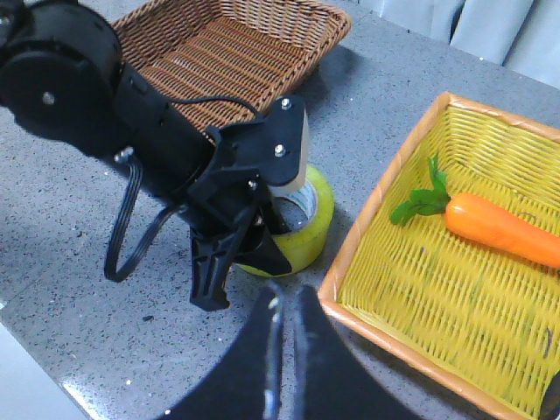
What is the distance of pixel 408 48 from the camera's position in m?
0.612

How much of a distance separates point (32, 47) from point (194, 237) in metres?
0.163

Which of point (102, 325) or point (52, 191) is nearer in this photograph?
point (102, 325)

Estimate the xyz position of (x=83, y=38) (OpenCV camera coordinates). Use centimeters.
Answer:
(-9.9, -8.1, 21.5)

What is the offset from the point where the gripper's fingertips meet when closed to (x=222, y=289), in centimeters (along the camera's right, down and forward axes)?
(-4.1, 2.7, 16.9)

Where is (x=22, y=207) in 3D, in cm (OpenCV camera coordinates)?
(-26.7, 0.7, 44.2)

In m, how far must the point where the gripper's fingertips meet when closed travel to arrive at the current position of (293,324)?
0.028

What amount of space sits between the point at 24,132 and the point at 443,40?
1.851 feet

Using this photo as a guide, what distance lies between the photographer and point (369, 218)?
363 mm

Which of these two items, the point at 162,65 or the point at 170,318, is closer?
the point at 170,318

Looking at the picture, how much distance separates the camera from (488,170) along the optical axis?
45.4cm

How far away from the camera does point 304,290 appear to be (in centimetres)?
10.5

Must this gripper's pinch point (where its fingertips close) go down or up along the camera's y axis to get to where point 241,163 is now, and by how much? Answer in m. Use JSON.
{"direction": "up", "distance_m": 0.057}

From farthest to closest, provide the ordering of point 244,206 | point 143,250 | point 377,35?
point 377,35, point 244,206, point 143,250

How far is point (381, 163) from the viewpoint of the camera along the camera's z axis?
48.4cm

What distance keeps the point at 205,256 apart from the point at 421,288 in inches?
7.81

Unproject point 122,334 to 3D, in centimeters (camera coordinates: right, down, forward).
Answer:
(-13.5, 11.3, 36.4)

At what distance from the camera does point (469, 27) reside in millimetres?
584

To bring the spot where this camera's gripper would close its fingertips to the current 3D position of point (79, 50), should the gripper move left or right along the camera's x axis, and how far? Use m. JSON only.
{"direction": "left", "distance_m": 0.098}

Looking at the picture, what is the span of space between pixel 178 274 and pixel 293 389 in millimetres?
317

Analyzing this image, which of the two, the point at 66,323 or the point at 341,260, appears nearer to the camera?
the point at 341,260

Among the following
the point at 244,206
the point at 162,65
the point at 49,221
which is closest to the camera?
the point at 244,206

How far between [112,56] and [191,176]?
8.4 centimetres

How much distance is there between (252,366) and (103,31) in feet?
0.706

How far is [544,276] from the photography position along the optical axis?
0.392 metres

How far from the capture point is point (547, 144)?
42.1 centimetres

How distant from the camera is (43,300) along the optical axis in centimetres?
38.2
